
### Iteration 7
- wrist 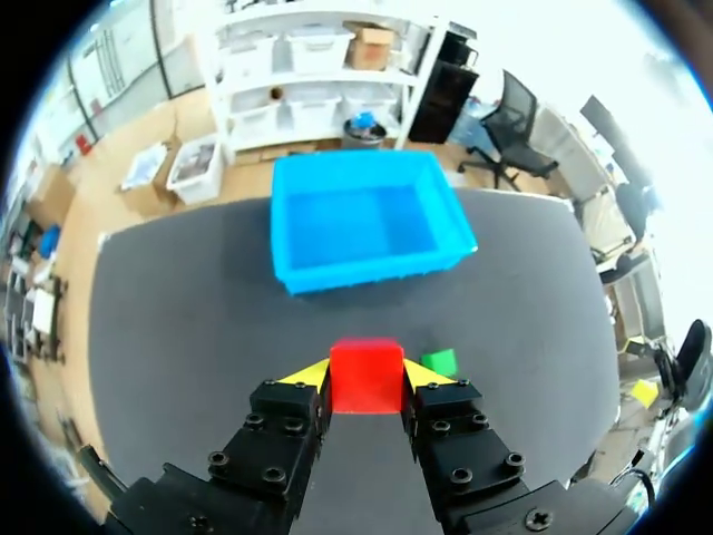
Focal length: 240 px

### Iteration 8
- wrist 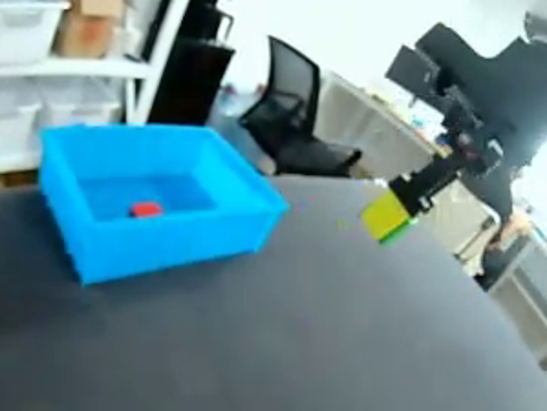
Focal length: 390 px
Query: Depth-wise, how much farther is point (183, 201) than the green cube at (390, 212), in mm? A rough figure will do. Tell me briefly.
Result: Roughly 236 millimeters.
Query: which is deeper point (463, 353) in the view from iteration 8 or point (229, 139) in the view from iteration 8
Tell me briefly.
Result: My answer is point (229, 139) in the view from iteration 8.
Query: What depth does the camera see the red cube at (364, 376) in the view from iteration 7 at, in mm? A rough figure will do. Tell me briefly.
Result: I'd say 97 millimeters.
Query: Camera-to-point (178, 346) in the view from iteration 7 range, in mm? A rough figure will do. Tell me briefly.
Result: Its depth is about 218 millimeters.
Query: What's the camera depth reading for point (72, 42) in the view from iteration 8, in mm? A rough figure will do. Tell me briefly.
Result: 1151 millimeters.
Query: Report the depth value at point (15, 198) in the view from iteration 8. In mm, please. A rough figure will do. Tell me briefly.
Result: The depth is 348 millimeters.
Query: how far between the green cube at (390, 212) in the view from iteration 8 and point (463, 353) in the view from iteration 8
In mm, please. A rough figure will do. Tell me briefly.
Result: Best guess: 419 millimeters.
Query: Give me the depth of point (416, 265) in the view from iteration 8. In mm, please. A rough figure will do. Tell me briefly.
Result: It's about 659 millimeters away.
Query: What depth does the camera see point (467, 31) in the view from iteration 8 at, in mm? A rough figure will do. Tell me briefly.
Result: It's about 3123 millimeters away.
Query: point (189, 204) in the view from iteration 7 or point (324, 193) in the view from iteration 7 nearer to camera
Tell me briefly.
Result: point (324, 193) in the view from iteration 7
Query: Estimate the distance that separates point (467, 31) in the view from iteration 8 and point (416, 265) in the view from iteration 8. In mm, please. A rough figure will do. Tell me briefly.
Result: 3482 millimeters or so.
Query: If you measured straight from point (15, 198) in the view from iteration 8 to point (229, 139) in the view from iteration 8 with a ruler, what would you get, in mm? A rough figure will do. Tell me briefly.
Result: They're about 1808 millimeters apart.
